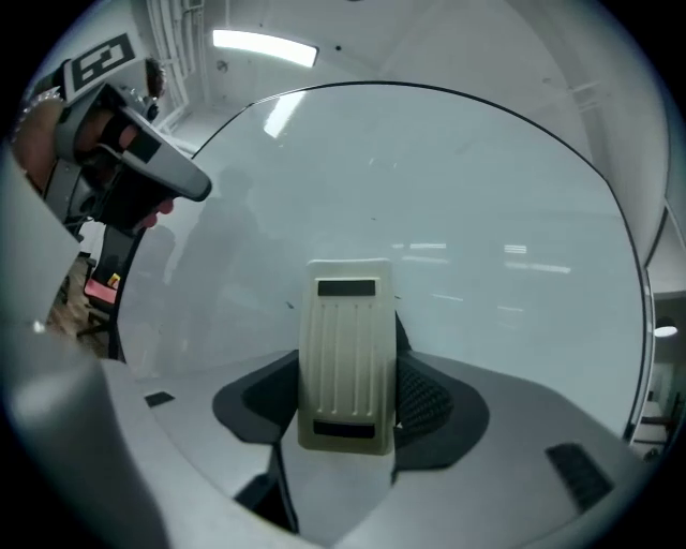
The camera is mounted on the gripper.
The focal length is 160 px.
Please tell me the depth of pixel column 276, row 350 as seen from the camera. 119 mm
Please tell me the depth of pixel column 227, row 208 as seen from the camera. 187 mm
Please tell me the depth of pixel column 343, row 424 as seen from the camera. 67 mm
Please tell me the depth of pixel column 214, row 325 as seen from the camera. 137 mm
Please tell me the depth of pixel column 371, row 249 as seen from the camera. 131 mm
